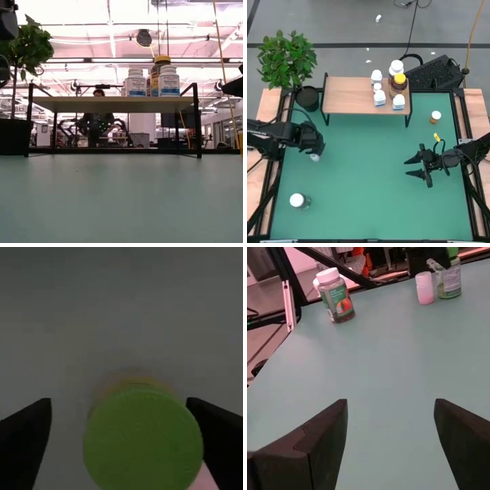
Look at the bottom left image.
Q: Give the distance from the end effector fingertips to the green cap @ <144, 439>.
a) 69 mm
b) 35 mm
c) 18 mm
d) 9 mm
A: b) 35 mm
